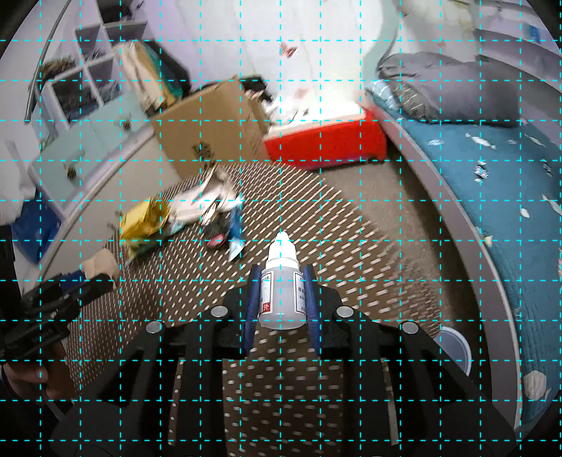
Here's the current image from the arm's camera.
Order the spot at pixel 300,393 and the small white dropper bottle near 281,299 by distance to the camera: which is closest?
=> small white dropper bottle near 281,299
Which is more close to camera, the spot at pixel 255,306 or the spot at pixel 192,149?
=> spot at pixel 255,306
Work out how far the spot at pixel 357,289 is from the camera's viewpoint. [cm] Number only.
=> 17.2
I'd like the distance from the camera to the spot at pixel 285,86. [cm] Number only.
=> 139.4
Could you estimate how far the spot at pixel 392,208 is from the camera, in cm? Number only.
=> 111.2
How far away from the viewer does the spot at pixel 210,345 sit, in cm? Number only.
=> 6.0
